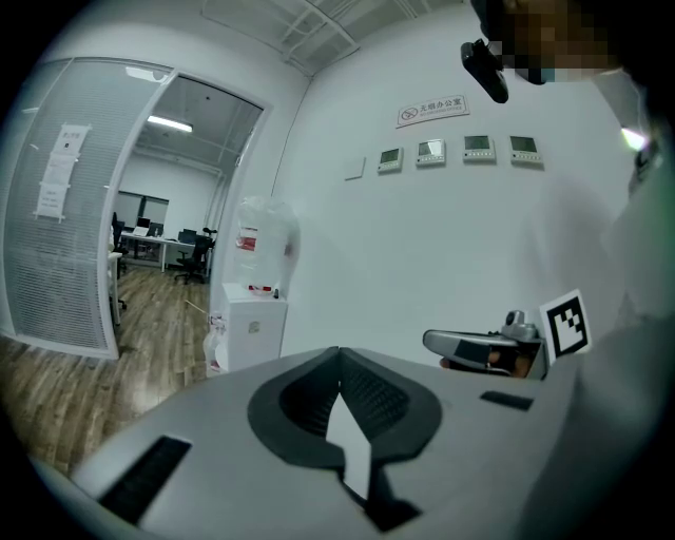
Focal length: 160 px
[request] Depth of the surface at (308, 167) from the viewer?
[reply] About 32 inches.
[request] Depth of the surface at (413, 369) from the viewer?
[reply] About 3 inches.
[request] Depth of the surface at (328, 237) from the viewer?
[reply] About 25 inches.
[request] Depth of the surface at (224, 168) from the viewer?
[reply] About 135 inches.
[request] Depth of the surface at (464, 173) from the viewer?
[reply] About 12 inches.
